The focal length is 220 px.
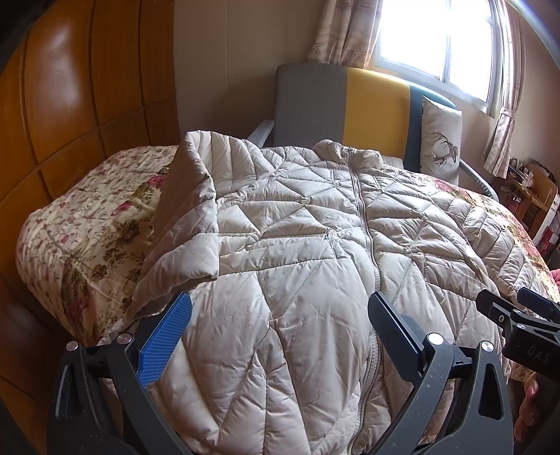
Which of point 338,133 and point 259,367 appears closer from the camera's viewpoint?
point 259,367

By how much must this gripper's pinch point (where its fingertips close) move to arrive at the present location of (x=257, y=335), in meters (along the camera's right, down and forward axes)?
(-0.017, 0.041, 0.021)

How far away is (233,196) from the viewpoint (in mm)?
338

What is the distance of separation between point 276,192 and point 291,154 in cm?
18.0

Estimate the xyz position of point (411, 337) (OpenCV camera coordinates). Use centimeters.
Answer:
(5.2, 4.1, 6.7)

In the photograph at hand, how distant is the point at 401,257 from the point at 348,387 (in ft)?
0.54

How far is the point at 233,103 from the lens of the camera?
1.33m

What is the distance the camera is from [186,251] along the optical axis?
0.16 m

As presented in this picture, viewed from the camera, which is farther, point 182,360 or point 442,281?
point 442,281

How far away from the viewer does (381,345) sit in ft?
0.52

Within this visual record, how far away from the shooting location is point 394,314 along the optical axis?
0.08m

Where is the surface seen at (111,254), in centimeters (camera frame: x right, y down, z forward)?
(-28.2, 3.4, 28.1)

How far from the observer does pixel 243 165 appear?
1.315ft

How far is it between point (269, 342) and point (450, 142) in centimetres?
133.7

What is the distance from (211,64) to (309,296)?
171.0 centimetres

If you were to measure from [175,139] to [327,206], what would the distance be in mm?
1698

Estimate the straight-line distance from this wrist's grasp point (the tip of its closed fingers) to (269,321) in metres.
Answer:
0.04

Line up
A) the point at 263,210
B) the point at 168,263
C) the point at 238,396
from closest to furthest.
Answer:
the point at 238,396, the point at 168,263, the point at 263,210

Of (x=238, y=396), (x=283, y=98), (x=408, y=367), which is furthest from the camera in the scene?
(x=283, y=98)

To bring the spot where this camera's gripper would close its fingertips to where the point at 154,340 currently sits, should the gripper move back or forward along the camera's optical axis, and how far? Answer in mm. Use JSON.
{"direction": "back", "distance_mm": 62}

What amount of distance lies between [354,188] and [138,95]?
1.34 meters

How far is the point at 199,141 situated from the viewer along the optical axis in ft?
1.13

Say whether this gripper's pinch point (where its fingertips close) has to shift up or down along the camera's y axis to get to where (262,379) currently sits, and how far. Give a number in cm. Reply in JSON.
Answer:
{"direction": "down", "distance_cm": 6.9}

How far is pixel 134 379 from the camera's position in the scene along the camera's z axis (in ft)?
0.15

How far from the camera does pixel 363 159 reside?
0.45 meters

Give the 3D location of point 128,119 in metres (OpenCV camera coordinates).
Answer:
(-0.864, -0.655, 0.876)

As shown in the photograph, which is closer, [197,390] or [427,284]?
[197,390]
